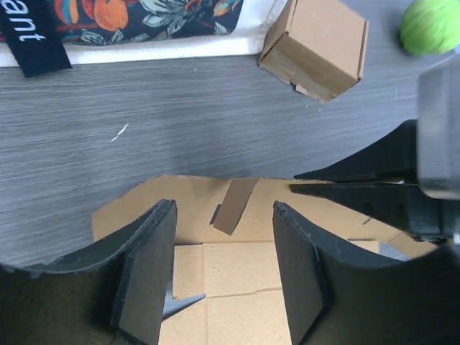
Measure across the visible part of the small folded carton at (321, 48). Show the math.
Real span ≈ 12.0 cm
Edges: (277, 19), (362, 74)
Apparent span = √((362 - 277)² + (74 - 19)²) = 101 px
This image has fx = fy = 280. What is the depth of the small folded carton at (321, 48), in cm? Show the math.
Distance = focal length · real span / apparent span = 280 · 12.0 / 101 = 33.3 cm
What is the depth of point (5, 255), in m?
0.212
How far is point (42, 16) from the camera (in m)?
0.199
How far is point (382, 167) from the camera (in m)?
0.148
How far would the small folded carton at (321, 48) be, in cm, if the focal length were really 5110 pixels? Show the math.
Distance = focal length · real span / apparent span = 5110 · 12.0 / 101 = 607.1 cm
